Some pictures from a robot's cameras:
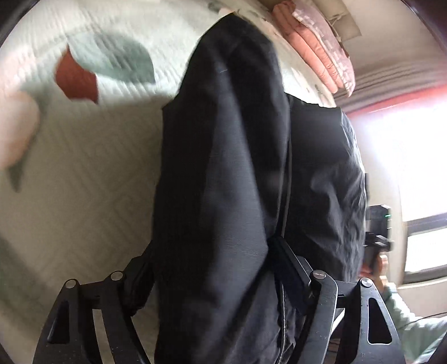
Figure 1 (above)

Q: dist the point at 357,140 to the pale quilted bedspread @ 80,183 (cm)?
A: About 190.7 centimetres, straight-line.
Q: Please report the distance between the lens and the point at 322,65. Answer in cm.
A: Around 74.0 centimetres.
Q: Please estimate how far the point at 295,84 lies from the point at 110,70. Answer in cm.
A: Roughly 46.9 centimetres in a straight line.
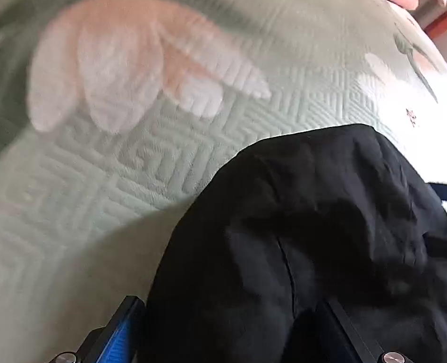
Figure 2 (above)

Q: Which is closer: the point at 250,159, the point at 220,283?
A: The point at 220,283 is closer to the camera.
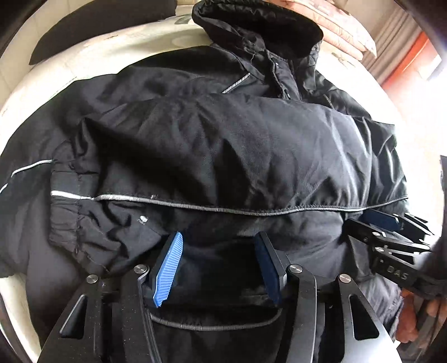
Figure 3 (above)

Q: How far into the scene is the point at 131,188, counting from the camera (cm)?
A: It's 11.0 centimetres away.
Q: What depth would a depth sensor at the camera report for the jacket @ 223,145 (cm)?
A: 10.3 centimetres from the camera.
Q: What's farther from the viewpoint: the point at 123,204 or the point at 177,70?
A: It's the point at 177,70.
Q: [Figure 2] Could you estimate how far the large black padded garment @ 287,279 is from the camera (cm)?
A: The large black padded garment @ 287,279 sits about 10.6 centimetres away.
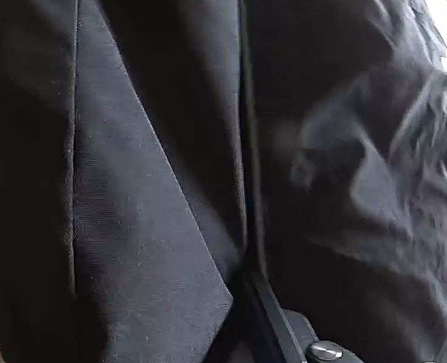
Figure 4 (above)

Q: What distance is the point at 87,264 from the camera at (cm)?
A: Approximately 6.1 centimetres.
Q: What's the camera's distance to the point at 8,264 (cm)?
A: Roughly 5.8 centimetres from the viewpoint.
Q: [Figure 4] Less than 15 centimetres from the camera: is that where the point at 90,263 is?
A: Yes.
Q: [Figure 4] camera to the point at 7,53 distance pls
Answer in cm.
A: Depth: 6.0 centimetres.
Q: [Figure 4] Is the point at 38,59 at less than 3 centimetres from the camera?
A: No.
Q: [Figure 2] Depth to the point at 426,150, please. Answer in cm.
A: I'd estimate 31.4 centimetres.
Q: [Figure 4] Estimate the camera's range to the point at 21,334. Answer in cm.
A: The point at 21,334 sits about 5.7 centimetres away.
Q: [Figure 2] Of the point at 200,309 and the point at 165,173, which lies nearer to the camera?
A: Going with the point at 200,309.
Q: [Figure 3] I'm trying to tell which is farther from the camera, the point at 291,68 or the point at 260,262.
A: The point at 291,68 is further away.
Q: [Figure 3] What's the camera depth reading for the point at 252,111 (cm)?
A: Roughly 11.0 centimetres.
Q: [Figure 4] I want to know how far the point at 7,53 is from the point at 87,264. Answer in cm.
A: The distance is about 4.4 centimetres.
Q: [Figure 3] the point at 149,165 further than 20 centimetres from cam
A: No.
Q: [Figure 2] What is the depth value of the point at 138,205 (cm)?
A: It's 14.5 centimetres away.
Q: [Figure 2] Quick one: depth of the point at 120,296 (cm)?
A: Somewhere near 12.2 centimetres.
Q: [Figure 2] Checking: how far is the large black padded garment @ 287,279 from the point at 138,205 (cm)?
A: I get 8.3 centimetres.
